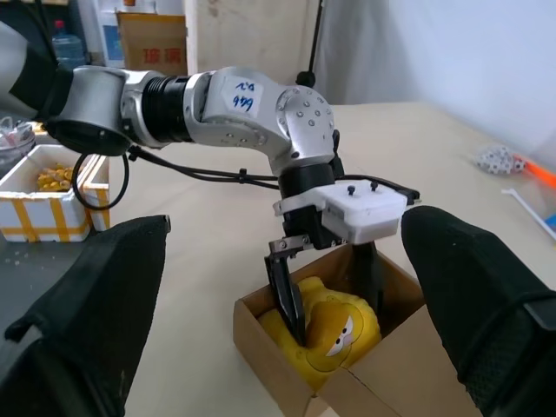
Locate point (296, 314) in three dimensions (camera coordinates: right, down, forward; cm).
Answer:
(2.1, 8.4, 26.0)

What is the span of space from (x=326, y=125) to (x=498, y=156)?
0.543 metres

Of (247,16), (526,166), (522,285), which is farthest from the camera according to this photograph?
(247,16)

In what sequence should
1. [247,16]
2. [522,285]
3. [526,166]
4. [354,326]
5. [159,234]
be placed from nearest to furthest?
[522,285] → [159,234] → [354,326] → [526,166] → [247,16]

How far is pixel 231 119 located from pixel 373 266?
0.582 feet

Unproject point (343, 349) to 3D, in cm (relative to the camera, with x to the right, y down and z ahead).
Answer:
(5.3, 10.4, 24.2)

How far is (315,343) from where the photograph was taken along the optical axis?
0.251 m

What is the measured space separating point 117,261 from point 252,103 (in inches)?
8.26

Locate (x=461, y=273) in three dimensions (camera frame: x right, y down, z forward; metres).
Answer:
(0.041, 0.014, 0.071)

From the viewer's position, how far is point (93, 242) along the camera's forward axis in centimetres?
7.0

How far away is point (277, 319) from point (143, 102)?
20.9 cm

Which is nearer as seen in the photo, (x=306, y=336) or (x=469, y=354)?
(x=469, y=354)

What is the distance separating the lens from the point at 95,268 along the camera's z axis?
0.063 metres

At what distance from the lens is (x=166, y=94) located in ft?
0.893

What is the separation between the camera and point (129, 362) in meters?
0.069

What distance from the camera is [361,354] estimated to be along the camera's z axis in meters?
0.243

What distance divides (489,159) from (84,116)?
2.257ft

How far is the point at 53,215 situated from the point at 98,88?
0.958m

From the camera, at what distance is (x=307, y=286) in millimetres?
289

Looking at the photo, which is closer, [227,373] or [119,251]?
[119,251]

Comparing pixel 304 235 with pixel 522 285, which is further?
pixel 304 235

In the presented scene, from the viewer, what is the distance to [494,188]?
594 millimetres

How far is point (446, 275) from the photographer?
0.253ft
